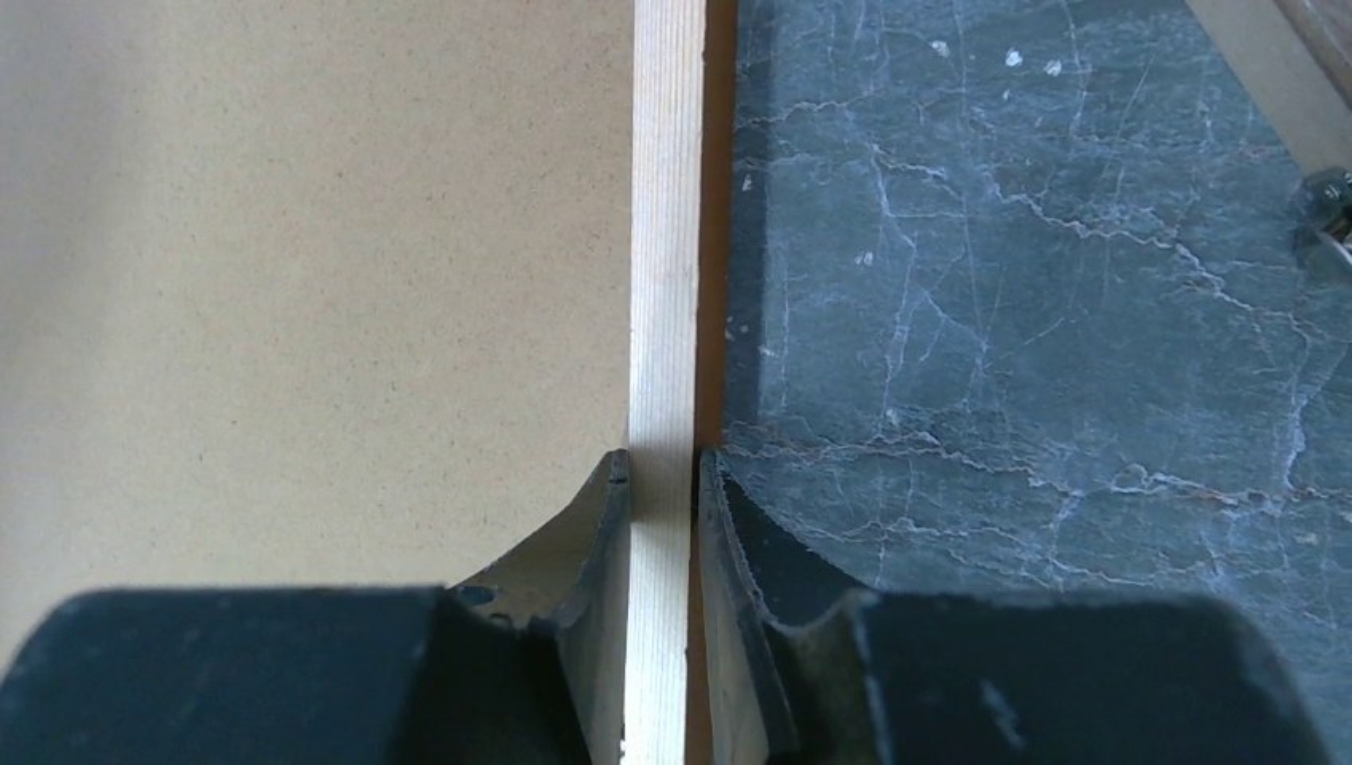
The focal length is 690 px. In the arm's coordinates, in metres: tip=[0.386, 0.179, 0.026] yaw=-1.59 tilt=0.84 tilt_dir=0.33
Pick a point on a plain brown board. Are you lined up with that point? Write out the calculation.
Plain brown board: at (316, 179)
Spot straight below the gripper: (667, 464)
Offset right in the picture: about -0.108 m
Offset up in the picture: about 0.070 m
Picture right, in the arm's axes = (cos(yaw), sin(yaw)) = (cos(-1.59), sin(-1.59)) = (-0.019, -1.000)
Picture up, in the arm's axes = (-sin(yaw), cos(yaw)) = (1.000, -0.019)
Move = offset right * picture right + offset up * picture up = -0.108 * (-0.019, -1.000) + 0.070 * (1.000, -0.019) = (0.072, 0.107) m
Goal = tip + move = (0.386, 0.179) + (0.072, 0.107) = (0.458, 0.286) m
Length of the move = sqrt(0.072^2 + 0.107^2) = 0.129 m
Lined up (within 0.02 m)? 0.129 >= 0.02, so no
